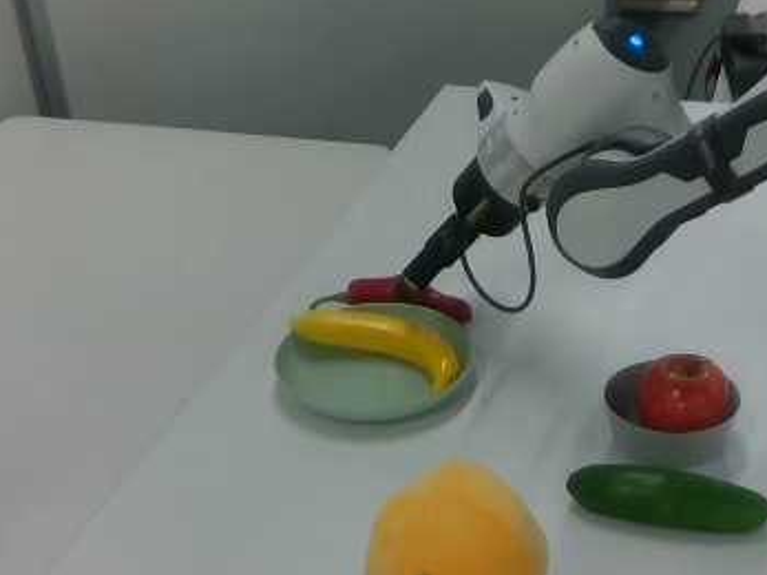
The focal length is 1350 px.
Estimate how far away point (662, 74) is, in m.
1.124
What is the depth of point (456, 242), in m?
1.292
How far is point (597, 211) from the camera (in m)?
1.088
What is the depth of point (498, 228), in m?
1.274
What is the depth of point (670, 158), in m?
1.049
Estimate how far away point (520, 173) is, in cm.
120.6
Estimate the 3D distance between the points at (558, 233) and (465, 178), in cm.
17.5
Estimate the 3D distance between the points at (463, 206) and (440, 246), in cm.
4.3
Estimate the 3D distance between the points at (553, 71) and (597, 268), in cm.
17.6
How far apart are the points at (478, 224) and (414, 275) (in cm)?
8.1
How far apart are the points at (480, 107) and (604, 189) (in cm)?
22.6
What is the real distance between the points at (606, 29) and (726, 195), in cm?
18.9
